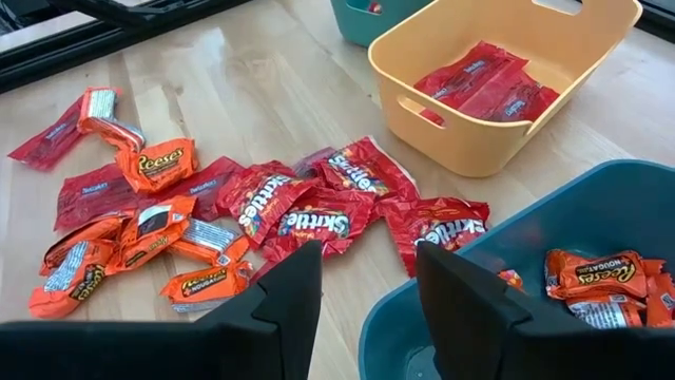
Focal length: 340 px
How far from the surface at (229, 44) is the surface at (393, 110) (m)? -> ~0.294 meters.
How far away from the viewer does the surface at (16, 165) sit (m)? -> ~0.376 meters.
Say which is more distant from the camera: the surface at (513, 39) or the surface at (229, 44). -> The surface at (229, 44).
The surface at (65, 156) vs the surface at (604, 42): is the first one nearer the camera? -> Nope.
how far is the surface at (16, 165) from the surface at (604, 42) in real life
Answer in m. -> ~0.603 meters.
